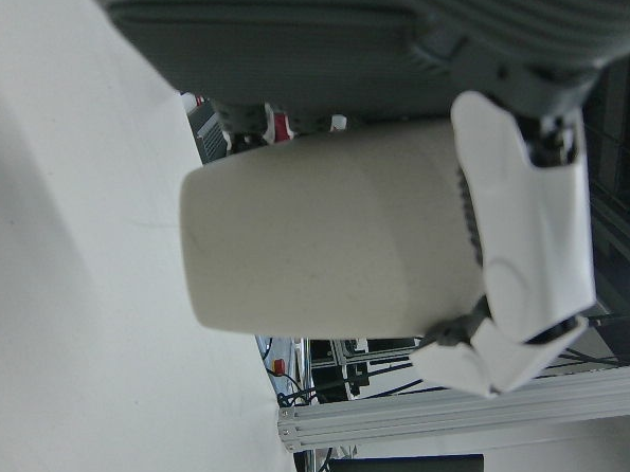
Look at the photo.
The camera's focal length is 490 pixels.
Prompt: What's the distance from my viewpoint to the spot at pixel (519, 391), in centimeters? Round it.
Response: Maybe 64 cm.

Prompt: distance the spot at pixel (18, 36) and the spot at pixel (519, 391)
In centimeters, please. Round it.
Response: Just about 65 cm.

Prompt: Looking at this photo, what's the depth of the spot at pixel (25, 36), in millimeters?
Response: 278 mm from the camera.

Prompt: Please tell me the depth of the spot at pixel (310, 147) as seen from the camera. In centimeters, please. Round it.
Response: The depth is 12 cm.

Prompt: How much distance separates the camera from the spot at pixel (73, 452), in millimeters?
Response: Roughly 262 mm from the viewpoint.

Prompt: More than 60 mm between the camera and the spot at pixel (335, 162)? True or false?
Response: true

